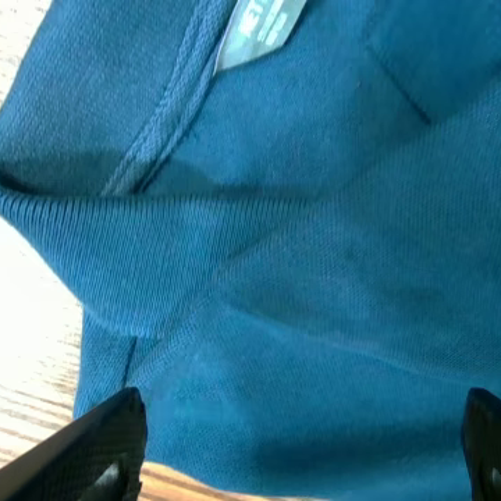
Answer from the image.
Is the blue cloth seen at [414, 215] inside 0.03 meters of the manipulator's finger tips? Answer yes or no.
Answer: No.
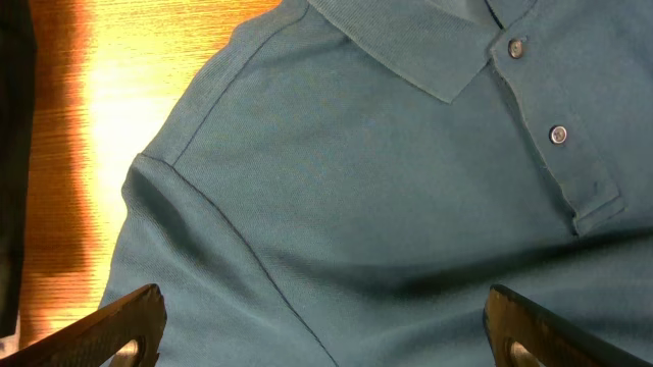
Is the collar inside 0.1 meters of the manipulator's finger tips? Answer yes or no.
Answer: No.
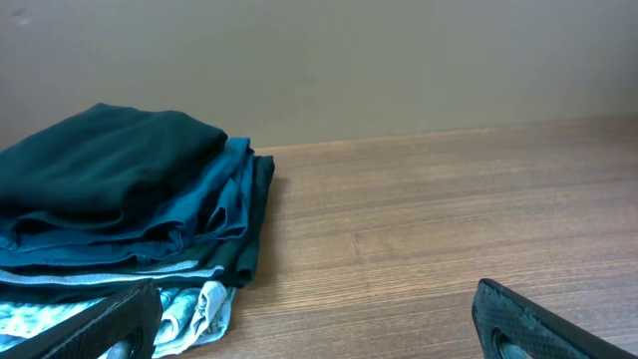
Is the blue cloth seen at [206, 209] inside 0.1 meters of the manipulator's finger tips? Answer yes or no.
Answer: No.
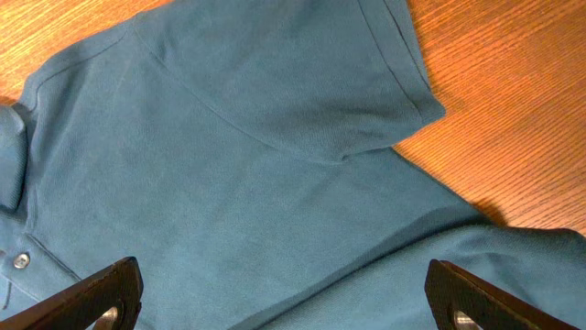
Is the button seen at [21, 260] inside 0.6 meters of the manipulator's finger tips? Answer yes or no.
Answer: Yes.
